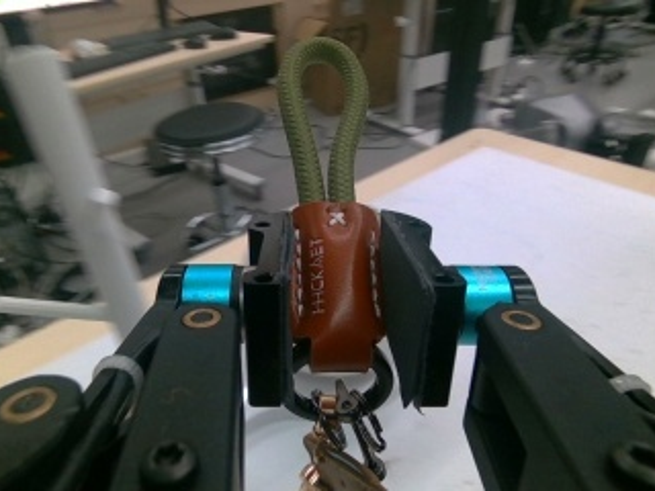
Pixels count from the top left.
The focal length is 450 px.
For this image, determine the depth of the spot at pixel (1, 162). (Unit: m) around 2.282 metres
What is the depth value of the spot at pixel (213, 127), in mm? around 1210 millimetres
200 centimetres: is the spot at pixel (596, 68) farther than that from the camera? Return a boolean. true
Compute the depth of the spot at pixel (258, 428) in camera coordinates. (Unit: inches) around 12.3 inches
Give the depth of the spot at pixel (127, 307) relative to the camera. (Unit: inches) around 8.3 inches
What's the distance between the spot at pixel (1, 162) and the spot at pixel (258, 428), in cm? around 268.4 centimetres
